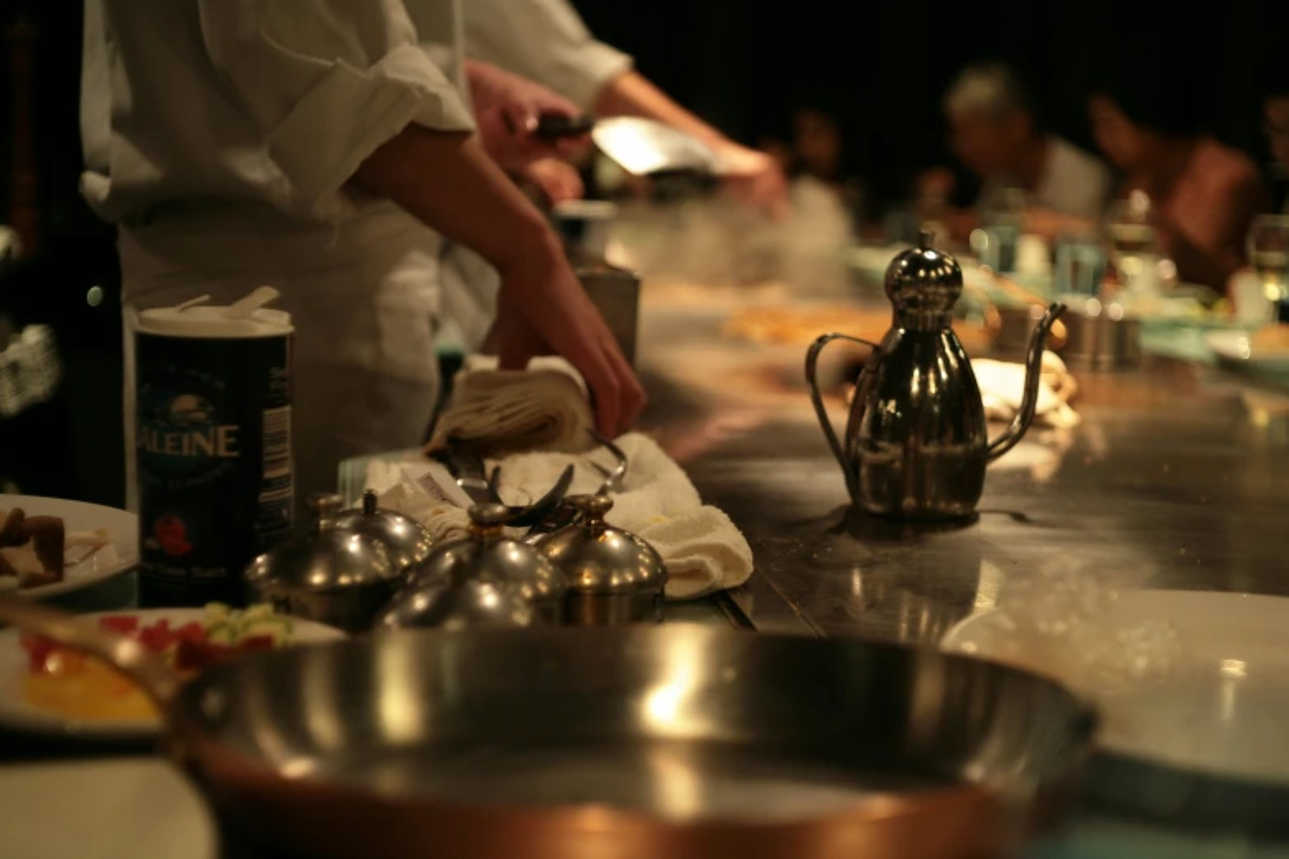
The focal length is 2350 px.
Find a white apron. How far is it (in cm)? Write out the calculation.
Pixel: (326, 306)
Edges: (122, 227), (435, 385)
Size in pixels = √((435 − 122)² + (385 − 227)²) = 351 px
True size ≈ 31.2 cm
Distance from the camera = focal length × true size / size in pixels = 2350 × 31.2 / 351 = 208.9 cm
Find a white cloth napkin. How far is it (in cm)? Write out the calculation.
Pixel: (634, 509)
Edges: (371, 466), (746, 542)
Size in pixels = √((746 − 371)² + (542 − 466)²) = 383 px
True size ≈ 25.8 cm
Distance from the camera = focal length × true size / size in pixels = 2350 × 25.8 / 383 = 158.3 cm
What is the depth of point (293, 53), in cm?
178.0
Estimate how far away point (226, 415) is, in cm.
138.3
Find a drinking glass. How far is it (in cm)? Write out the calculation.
Pixel: (1133, 242)
Edges: (1126, 199), (1140, 292)
Size in pixels = √((1140 − 1126)² + (292 − 199)²) = 94 px
True size ≈ 13.2 cm
Distance from the camera = focal length × true size / size in pixels = 2350 × 13.2 / 94 = 330.0 cm
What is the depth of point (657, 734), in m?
1.20
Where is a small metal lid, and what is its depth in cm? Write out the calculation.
Pixel: (479, 583)
Edges: (382, 612), (553, 566)
Size in pixels = √((553 − 382)² + (612 − 566)²) = 177 px
True size ≈ 9.9 cm
Distance from the camera = focal length × true size / size in pixels = 2350 × 9.9 / 177 = 131.4 cm
